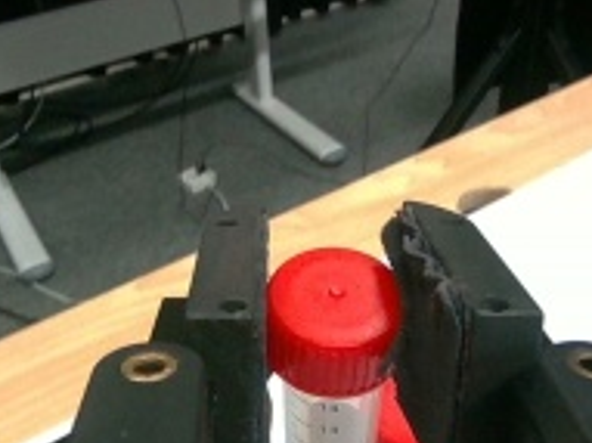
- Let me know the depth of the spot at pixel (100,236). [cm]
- The depth is 146.5 centimetres.
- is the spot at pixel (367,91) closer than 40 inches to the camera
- no
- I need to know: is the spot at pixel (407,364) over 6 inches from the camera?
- no
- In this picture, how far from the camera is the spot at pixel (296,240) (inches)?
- The depth is 17.7 inches.
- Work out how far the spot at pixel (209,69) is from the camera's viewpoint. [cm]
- 215.7 centimetres from the camera.
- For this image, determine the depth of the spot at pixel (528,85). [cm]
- About 155.4 centimetres.
